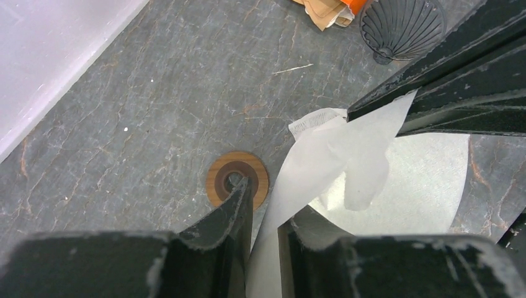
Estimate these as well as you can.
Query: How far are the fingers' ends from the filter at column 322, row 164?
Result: 5.0 cm.
